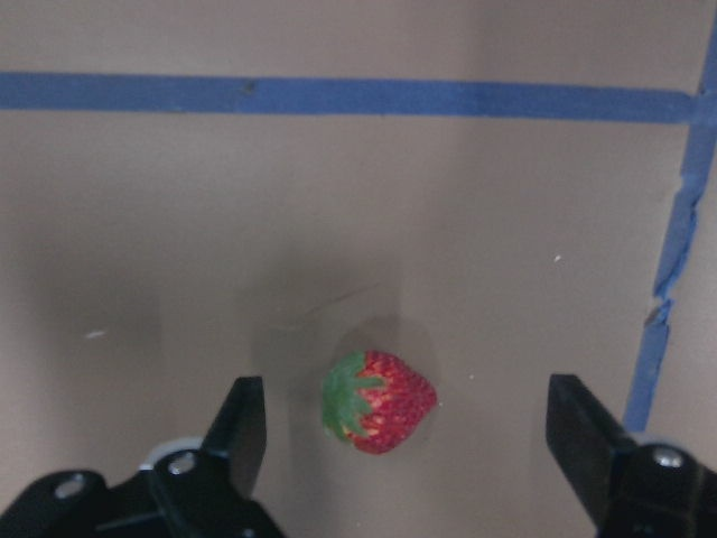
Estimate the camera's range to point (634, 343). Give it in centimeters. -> about 18.3 centimeters
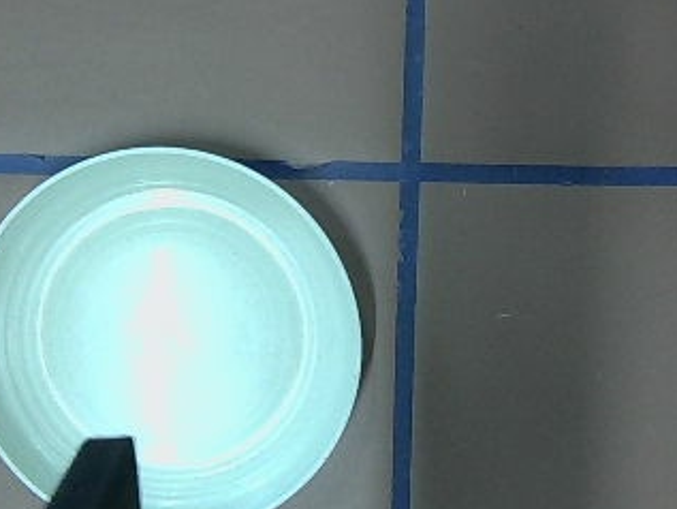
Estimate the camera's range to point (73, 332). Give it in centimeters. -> about 52.1 centimeters
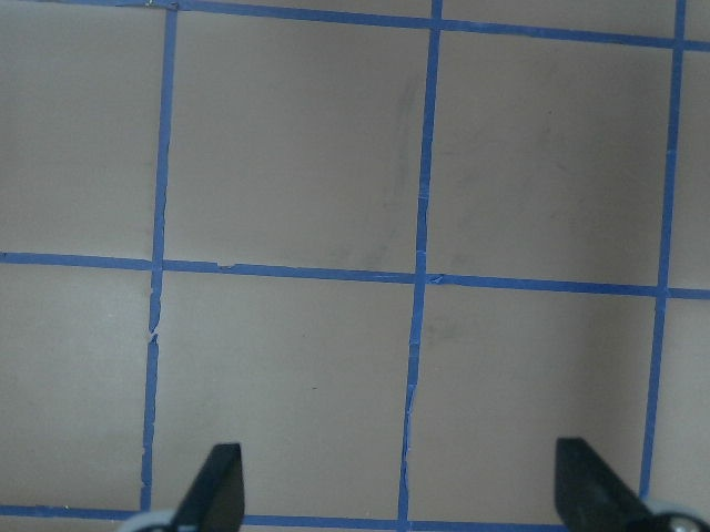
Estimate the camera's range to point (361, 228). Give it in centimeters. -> about 47.8 centimeters
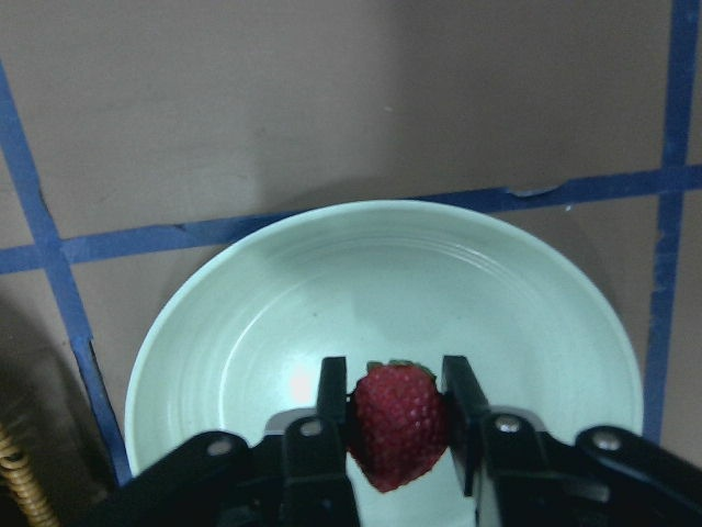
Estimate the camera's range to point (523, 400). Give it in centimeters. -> about 21.6 centimeters
